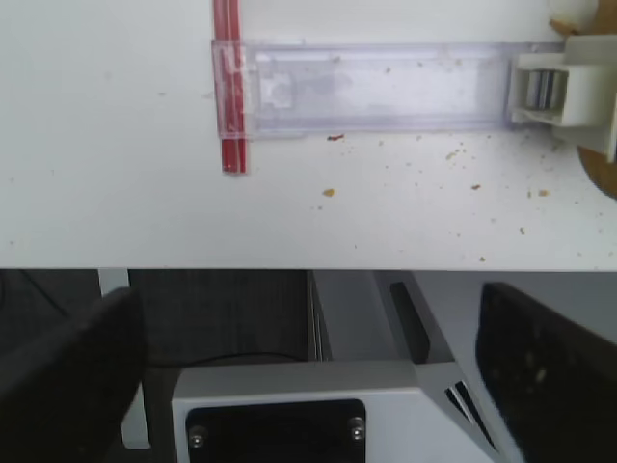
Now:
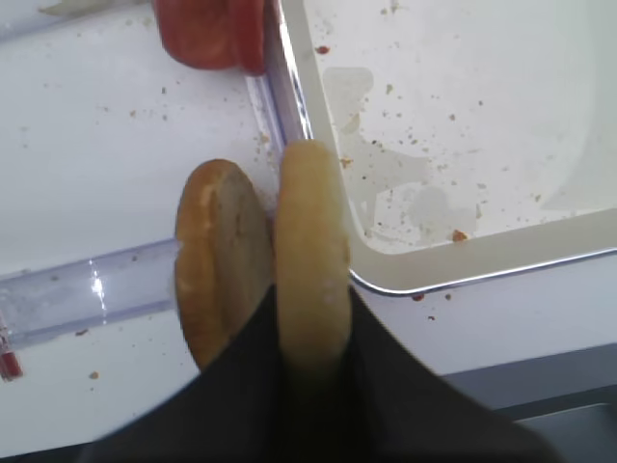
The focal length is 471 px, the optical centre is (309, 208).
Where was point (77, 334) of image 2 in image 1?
[330, 138]
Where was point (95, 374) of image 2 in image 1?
[331, 192]
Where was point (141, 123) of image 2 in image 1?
out of view
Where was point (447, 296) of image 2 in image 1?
out of view
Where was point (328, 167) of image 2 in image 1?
out of view
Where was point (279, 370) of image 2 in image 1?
on the gripper
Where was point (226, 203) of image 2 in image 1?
out of view
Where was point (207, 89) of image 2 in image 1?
out of view
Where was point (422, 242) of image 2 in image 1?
out of view
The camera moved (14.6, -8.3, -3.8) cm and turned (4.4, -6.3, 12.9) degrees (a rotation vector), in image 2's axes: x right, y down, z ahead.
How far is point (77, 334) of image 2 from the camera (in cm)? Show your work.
In image 1: (330, 138)
Lens distortion: small
Corrected for the turn = (330, 138) rotated by (-4.4, 6.3, -12.9) degrees = (369, 165)
Parallax in x = 369 − 77 = 292 px
Pixels from centre = 369 − 309 = 60 px
Depth = (focal length × move right − pixels from centre × move ahead) / parallax = (471 × 14.6 − 60 × (-3.8)) / 292 = (6876.6 − (-228)) / 292 = 7104.6 / 292 = 24.3 cm
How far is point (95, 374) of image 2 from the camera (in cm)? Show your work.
In image 1: (331, 192)
Lens distortion: small
Corrected for the turn = (331, 192) rotated by (-4.4, 6.3, -12.9) degrees = (383, 218)
Parallax in x = 383 − 95 = 288 px
Pixels from centre = 383 − 309 = 74 px
Depth = (focal length × move right − pixels from centre × move ahead) / parallax = (471 × 14.6 − 74 × (-3.8)) / 288 = (6876.6 − (-281.2)) / 288 = 7157.8 / 288 = 24.9 cm
